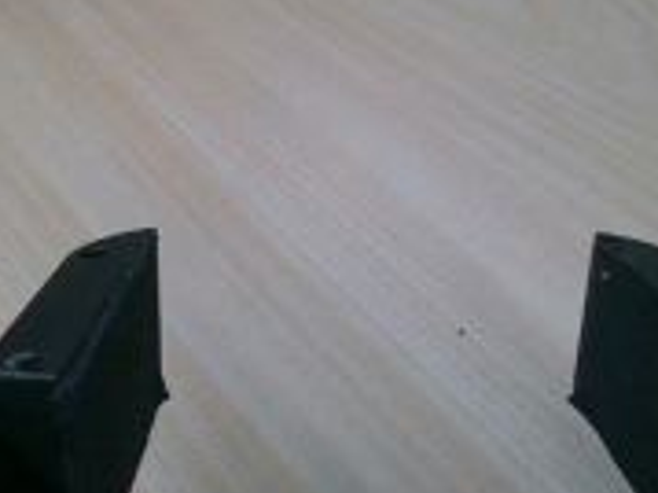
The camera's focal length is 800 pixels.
Which object lies further away from the lens, the surface at (x=527, y=178) or the surface at (x=351, y=428)?
=> The surface at (x=527, y=178)
How far does the camera sit from the surface at (x=170, y=395)? A rough figure will do. Spell it out.
=> One hundred forty-eight millimetres
Determine the distance from the surface at (x=101, y=193) to the surface at (x=413, y=428). A rough figure will do. Spell it out.
=> Eighty-six millimetres
Say which is more distant from the camera: the surface at (x=101, y=193) or the surface at (x=483, y=358).
=> The surface at (x=101, y=193)
How far is the surface at (x=90, y=182) from where the picture was taken? A rough figure will do. Spell it out.
=> One hundred seventy-nine millimetres
Need depth of the surface at (x=413, y=428) from the camera. A rough figure will do. Spell it out.
=> One hundred forty-five millimetres
